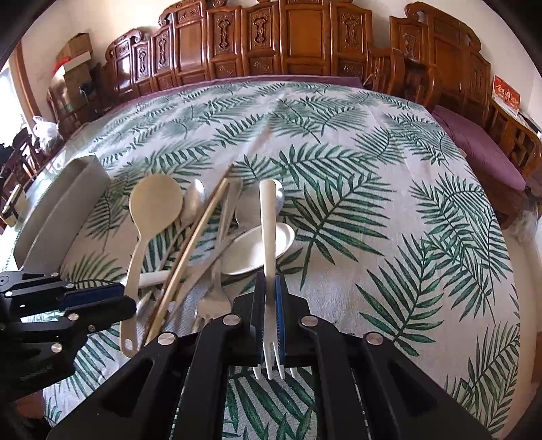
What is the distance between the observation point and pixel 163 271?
5.89 inches

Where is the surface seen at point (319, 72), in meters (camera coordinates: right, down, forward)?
(0.256, -0.800, 0.832)

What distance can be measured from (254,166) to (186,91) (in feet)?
1.613

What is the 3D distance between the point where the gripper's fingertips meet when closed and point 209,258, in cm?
5.3

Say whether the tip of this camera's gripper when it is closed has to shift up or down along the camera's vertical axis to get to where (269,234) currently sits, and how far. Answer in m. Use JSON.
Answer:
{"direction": "up", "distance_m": 0.033}

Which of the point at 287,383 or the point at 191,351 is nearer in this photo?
the point at 191,351

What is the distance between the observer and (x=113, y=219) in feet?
0.654

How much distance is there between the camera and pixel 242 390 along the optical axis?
0.101 metres

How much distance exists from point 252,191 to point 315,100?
0.894 feet

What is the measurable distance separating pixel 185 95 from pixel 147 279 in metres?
0.543

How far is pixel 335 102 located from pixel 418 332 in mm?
390

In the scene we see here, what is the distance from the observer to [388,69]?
43.1 centimetres

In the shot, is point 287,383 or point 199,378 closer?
point 199,378

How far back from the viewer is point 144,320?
13.0cm

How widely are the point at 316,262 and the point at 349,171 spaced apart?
11.6cm

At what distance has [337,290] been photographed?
0.137 m

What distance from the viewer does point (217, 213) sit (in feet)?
0.616

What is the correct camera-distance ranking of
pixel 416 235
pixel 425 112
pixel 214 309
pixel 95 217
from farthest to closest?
1. pixel 425 112
2. pixel 95 217
3. pixel 416 235
4. pixel 214 309

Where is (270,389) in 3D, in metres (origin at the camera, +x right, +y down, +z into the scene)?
(0.000, 0.100, 0.101)

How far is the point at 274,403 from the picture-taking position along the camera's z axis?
0.095 m

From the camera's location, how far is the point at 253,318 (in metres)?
0.081

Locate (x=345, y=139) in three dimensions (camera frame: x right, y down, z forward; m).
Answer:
(0.101, -0.119, 0.247)

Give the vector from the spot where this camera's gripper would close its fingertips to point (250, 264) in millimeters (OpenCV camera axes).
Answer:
(-15, -11, 19)

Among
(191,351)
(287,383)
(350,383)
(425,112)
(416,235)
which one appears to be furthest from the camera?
(425,112)

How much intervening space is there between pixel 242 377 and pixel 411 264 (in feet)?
0.498

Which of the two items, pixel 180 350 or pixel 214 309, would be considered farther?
pixel 214 309

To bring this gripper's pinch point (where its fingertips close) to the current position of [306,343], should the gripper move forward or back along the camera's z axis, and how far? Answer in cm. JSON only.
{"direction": "back", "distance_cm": 5.9}
